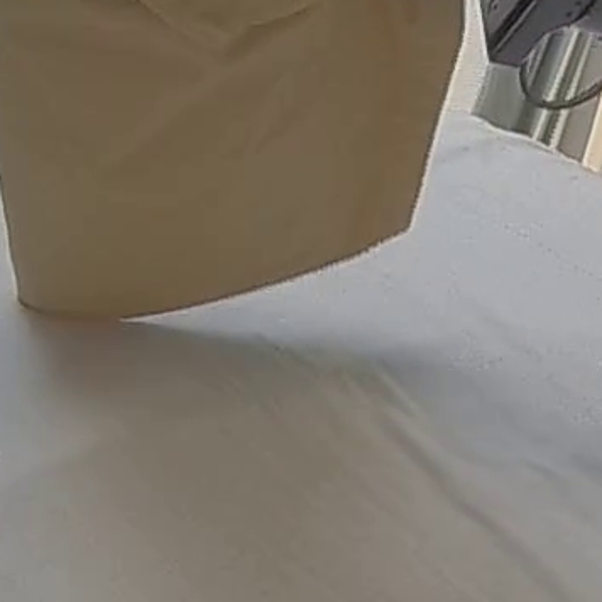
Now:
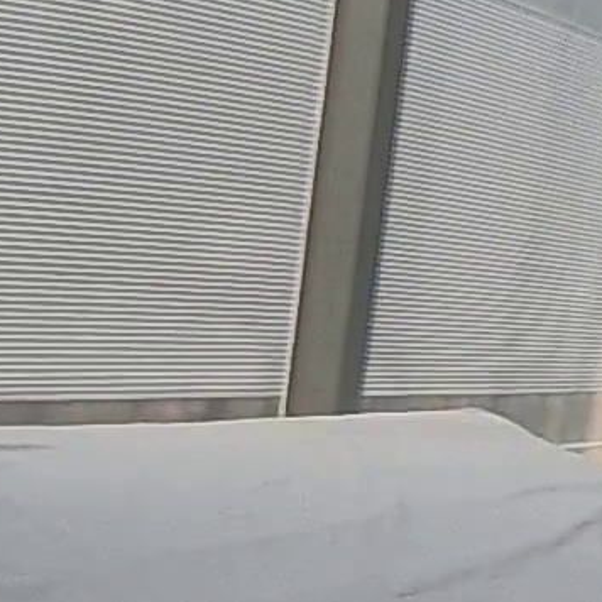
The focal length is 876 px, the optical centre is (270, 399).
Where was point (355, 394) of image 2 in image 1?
hidden
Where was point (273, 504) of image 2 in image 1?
hidden
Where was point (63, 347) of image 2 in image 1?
out of view
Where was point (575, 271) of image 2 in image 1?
out of view
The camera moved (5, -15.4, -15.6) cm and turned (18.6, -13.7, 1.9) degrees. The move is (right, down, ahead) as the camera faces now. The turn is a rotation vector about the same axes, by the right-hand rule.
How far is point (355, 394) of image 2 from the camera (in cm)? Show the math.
Match in image 1: hidden, so can't triangulate
Depth ≈ 173.7 cm
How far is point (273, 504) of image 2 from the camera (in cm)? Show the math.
Match in image 1: hidden, so can't triangulate
Depth ≈ 116.3 cm
